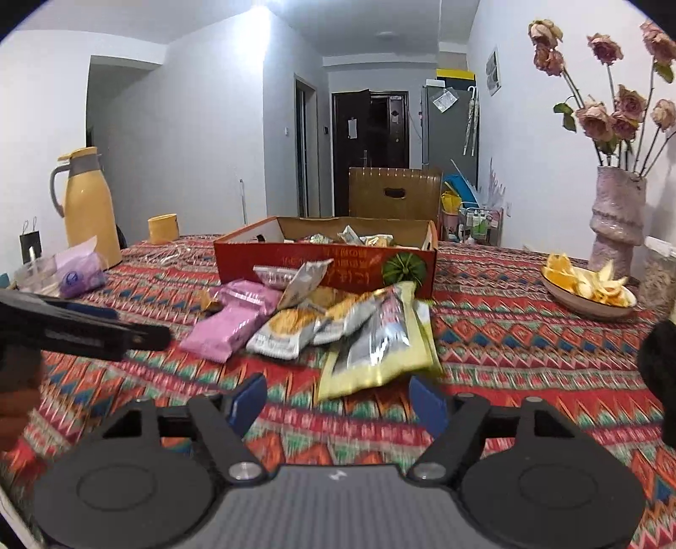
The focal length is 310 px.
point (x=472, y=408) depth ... 8.2 centimetres
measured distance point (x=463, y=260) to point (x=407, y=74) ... 471.7 centimetres
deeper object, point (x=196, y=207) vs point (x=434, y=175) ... point (x=196, y=207)
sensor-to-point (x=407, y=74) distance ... 374.3 centimetres
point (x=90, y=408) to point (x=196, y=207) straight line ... 333.4 centimetres
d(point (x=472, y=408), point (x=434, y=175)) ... 131.5 centimetres
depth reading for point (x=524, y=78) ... 110.7 centimetres
